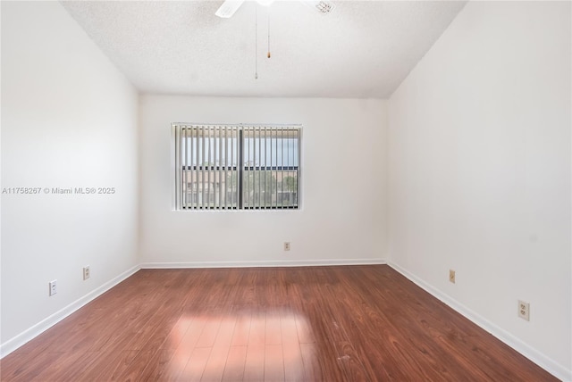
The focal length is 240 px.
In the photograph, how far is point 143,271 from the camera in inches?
124

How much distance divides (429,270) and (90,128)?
12.1ft

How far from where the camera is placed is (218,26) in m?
2.28

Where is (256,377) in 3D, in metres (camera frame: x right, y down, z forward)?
(-0.17, 1.07, 1.40)

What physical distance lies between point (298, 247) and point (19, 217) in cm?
271

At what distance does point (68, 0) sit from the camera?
1.97 meters

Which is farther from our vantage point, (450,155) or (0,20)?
(450,155)

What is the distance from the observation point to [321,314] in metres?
2.08

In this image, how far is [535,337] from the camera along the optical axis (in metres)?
1.54

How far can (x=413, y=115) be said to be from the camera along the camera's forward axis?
2859mm

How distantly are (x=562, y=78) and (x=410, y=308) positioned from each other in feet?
6.37

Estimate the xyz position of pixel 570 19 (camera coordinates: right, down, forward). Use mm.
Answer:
(1596, -965, 1367)

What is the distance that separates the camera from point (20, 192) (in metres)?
1.67

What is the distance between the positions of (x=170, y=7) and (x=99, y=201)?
6.37ft

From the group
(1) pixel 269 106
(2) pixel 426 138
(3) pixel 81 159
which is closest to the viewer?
(3) pixel 81 159

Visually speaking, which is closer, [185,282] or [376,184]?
[185,282]

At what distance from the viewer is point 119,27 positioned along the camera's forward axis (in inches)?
88.2

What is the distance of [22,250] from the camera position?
169cm

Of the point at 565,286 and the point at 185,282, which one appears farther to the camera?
the point at 185,282

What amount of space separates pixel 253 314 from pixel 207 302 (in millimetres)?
527

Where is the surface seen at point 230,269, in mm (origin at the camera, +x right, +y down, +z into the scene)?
(-744, 1042, 3248)

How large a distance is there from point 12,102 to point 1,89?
0.09m

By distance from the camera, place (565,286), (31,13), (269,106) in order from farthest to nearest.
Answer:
(269,106) → (31,13) → (565,286)
